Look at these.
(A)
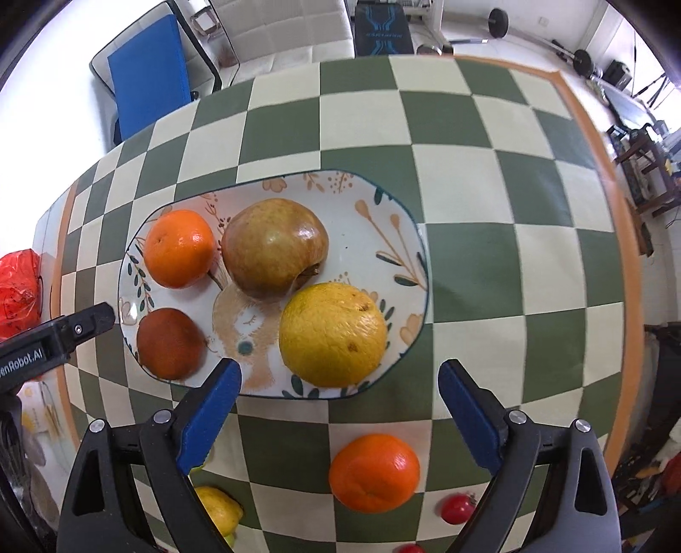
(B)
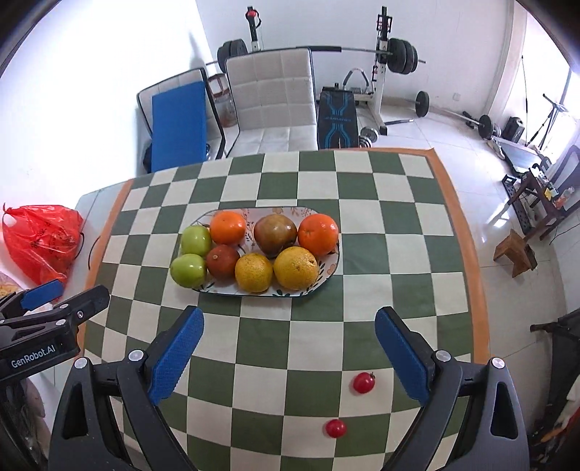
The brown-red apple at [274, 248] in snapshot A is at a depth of 5.3 inches.
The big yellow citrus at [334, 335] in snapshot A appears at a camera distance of 5.0 inches.
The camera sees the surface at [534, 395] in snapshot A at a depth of 6.4 inches.
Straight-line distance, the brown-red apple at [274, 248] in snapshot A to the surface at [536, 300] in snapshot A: 7.9 inches.
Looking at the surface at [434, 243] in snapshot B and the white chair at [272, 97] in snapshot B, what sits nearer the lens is the surface at [434, 243] in snapshot B.
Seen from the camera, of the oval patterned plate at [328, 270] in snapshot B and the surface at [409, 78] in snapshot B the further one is the surface at [409, 78] in snapshot B.
